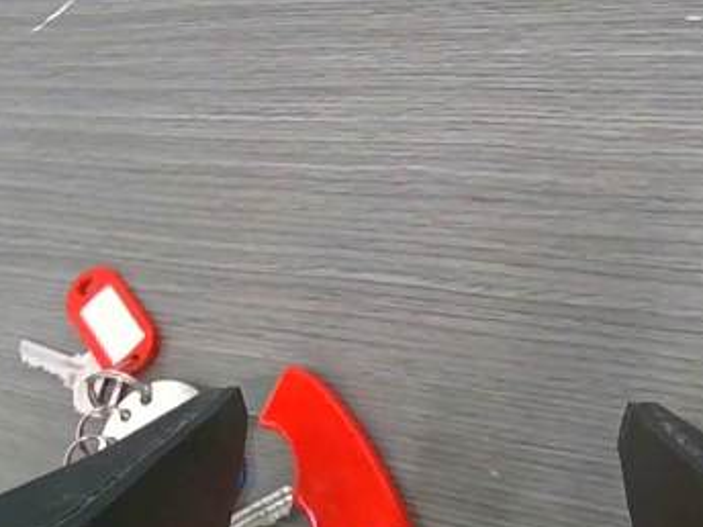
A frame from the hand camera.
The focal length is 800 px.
Q: Considering only width, is the red tag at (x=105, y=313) too wide to pass between fingers opened to 2in? True or false?
A: False
Q: Which horizontal direction should the red tag be moved so that it is in the centre of the image, not off to one side?
A: Right
